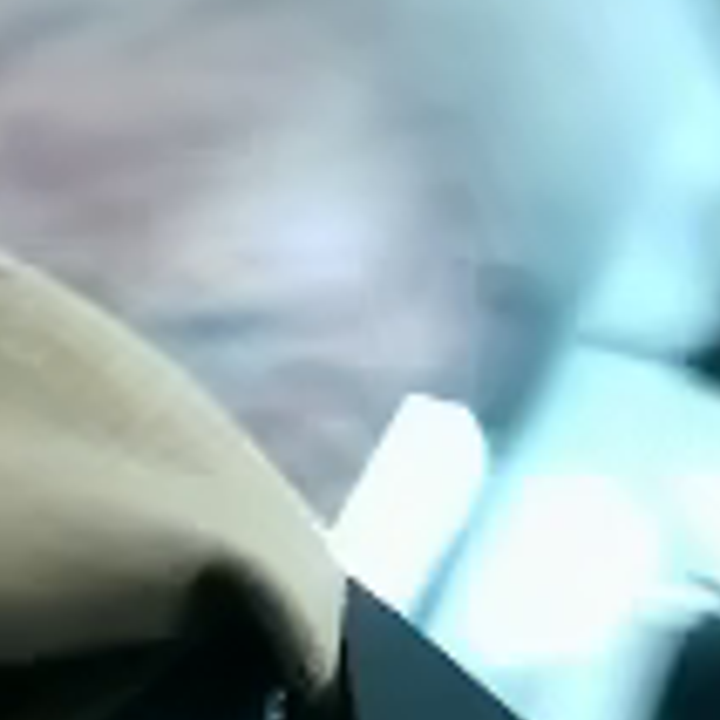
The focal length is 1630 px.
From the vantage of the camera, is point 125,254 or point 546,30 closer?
point 125,254

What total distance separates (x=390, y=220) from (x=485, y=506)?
0.148 meters

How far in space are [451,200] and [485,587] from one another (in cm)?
21.0

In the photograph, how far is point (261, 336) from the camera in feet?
2.291

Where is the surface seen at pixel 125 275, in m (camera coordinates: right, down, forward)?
(-0.091, -0.033, 0.633)

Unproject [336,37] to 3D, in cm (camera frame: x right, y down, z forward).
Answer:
(-1.2, -15.8, 80.4)

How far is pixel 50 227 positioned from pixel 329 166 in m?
0.199

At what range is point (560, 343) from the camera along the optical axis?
924 mm

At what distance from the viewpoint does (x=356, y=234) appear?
77.9 cm

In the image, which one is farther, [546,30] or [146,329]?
[546,30]

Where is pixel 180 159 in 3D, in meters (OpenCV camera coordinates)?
(-0.075, -0.083, 0.679)

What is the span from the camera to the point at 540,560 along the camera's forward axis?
2.717 feet

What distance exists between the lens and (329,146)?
0.775 meters

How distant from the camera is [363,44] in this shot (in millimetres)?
823

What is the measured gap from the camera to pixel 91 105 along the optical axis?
63.8 cm

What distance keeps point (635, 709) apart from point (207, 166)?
356 mm

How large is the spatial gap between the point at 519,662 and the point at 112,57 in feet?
1.138

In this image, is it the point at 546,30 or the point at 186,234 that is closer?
the point at 186,234

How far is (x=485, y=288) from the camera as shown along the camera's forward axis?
86.9 centimetres

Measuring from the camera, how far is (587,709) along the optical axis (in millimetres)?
822

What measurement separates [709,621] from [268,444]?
0.295 meters
